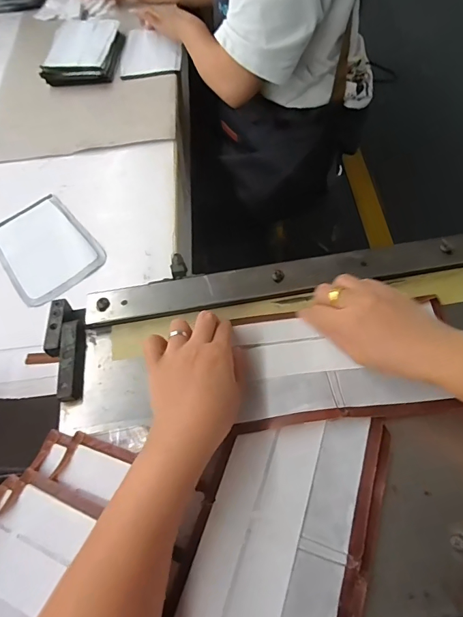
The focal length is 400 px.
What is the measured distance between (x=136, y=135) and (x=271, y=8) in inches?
12.29

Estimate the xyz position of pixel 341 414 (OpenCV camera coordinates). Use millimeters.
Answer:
(94, 90, 340)

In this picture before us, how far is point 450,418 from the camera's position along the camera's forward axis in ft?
1.128

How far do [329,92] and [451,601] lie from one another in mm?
790

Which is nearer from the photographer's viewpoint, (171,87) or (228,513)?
(228,513)

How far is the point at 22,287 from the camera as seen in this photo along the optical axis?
60.9 cm

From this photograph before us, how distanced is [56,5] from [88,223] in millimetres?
661

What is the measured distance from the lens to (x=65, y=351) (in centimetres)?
39.9

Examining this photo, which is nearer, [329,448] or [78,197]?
[329,448]

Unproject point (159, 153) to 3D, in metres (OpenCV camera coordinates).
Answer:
(-0.127, -0.277, 0.724)

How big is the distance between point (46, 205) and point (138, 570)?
601mm

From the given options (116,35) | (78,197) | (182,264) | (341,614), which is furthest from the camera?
(116,35)

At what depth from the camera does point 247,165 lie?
0.885 meters

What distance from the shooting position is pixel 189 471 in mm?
300

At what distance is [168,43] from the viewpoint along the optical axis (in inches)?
34.34

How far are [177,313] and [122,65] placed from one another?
70.8 cm

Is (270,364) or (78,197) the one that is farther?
(78,197)

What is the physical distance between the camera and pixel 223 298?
41.4 centimetres

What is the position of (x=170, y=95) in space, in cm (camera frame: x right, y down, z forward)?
(-11.6, -41.0, 78.1)

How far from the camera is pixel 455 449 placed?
0.332 metres

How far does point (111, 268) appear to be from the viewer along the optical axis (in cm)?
66.4

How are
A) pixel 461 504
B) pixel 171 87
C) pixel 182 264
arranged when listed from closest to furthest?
pixel 461 504, pixel 182 264, pixel 171 87

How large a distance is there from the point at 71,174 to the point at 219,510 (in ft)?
2.071
